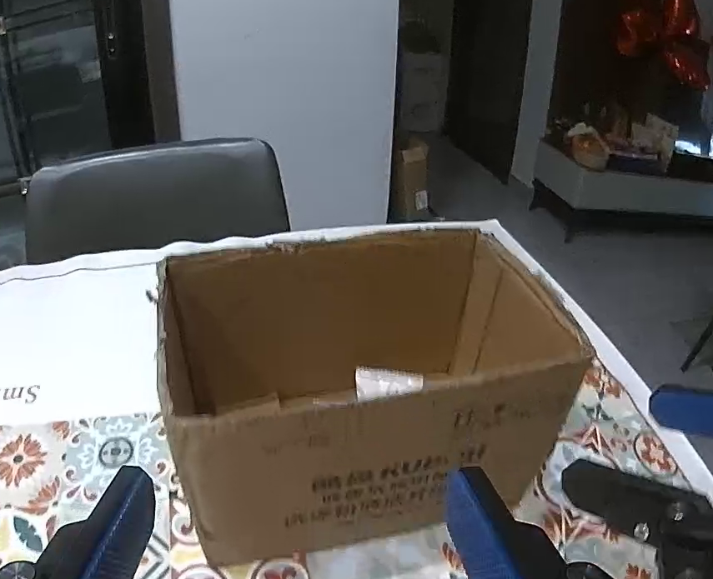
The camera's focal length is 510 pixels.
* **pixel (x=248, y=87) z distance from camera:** 4.2 ft
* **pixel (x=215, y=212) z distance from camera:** 2.2 ft
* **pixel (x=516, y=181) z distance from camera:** 9.2 ft
